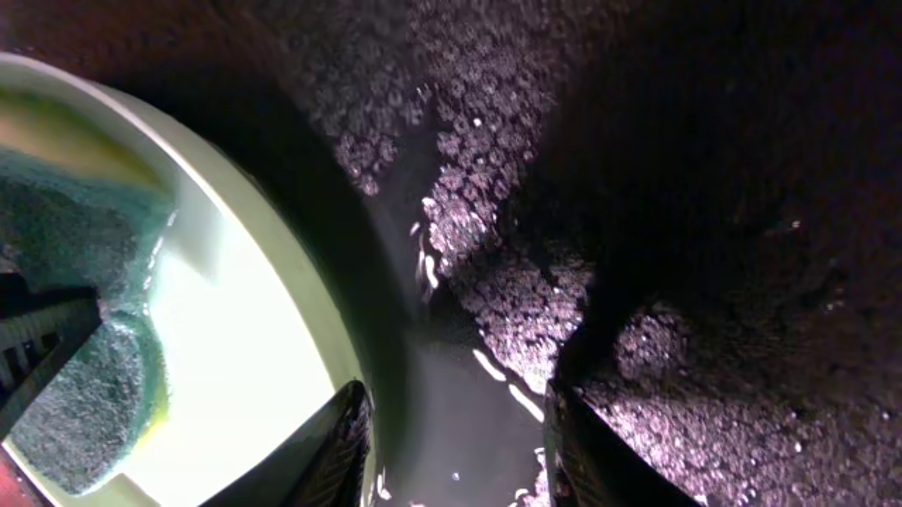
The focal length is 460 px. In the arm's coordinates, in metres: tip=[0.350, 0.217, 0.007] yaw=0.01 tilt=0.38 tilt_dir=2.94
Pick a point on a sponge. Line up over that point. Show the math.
Sponge: at (86, 217)
Where the gripper would land: (471, 376)
Error right in the picture ≈ -0.097 m
Error up in the picture ≈ 0.034 m
Picture right, in the arm's axes = (cos(yaw), sin(yaw)) = (cos(0.01), sin(0.01)) = (1.000, 0.010)
Picture up, in the arm's axes = (-sin(yaw), cos(yaw)) = (-0.010, 1.000)
Move = error right · picture right + error up · picture up = -0.097 · (1.000, 0.010) + 0.034 · (-0.010, 1.000) = (-0.097, 0.033) m
New position = tip + move = (0.350, 0.217) + (-0.097, 0.033) = (0.253, 0.250) m
Length of the move = √((-0.097)² + 0.033²) = 0.102 m
Lined up before the move (within 0.02 m)? 0.102 ≥ 0.02, so no
